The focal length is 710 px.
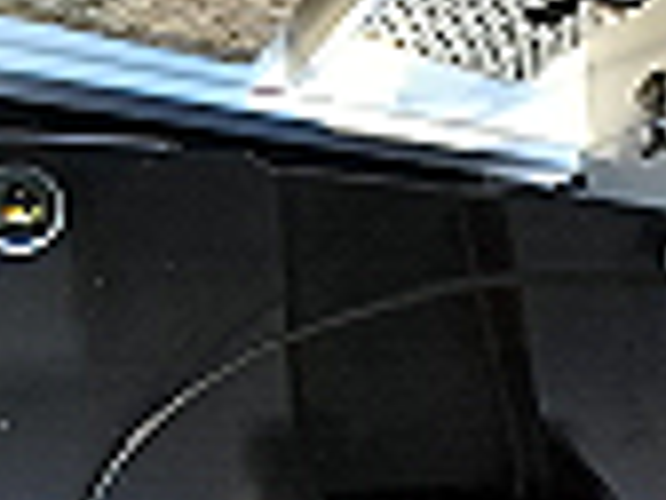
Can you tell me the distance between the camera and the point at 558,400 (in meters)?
0.54

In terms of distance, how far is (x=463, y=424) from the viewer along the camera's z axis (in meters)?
0.53

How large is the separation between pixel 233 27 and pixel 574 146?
1.534ft

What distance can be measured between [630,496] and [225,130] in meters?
0.51

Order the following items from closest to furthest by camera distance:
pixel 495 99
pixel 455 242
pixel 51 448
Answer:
pixel 51 448 → pixel 455 242 → pixel 495 99

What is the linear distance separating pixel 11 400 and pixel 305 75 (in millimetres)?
456

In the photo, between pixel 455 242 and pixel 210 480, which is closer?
pixel 210 480

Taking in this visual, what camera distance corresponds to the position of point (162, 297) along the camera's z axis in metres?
0.43

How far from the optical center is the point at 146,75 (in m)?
0.68

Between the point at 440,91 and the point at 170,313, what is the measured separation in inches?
19.58

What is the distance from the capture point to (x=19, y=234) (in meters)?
0.40

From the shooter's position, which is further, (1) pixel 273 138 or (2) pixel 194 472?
(1) pixel 273 138

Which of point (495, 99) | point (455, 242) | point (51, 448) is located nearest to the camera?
point (51, 448)

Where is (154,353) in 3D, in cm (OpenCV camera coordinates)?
(-10.8, 6.2, 42.1)

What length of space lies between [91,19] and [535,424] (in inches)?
19.65

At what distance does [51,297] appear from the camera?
15.92 inches

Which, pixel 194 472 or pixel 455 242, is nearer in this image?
pixel 194 472

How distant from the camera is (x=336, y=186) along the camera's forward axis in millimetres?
574

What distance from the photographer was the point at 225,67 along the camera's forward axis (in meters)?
0.70

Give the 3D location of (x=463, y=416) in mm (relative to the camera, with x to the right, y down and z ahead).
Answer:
(94, 122, 530)

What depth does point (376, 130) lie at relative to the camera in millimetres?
791

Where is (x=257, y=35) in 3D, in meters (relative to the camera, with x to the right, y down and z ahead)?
(-0.070, -0.195, 0.649)

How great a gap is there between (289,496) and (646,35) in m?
0.68
